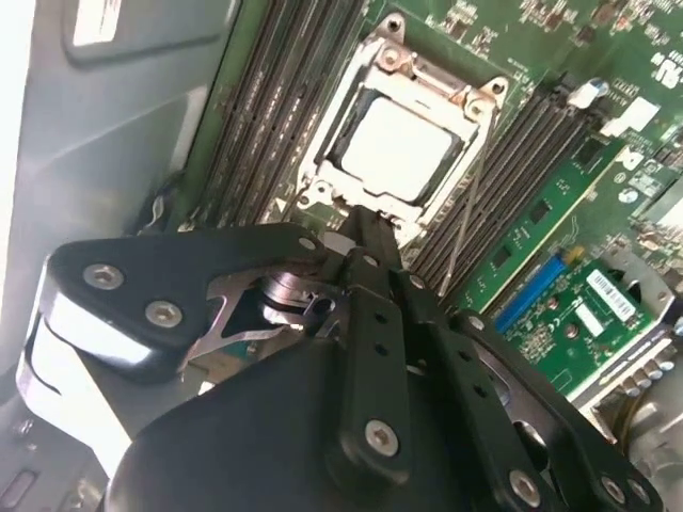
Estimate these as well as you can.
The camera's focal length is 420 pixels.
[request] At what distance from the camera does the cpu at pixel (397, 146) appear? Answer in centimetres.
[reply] 20.5
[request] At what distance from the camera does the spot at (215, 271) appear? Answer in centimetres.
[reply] 8.7
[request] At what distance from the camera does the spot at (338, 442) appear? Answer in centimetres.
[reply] 6.1
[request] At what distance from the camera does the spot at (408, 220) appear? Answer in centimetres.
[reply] 22.6
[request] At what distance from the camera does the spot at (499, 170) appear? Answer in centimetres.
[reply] 21.7
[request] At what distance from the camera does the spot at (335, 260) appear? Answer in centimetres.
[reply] 12.9
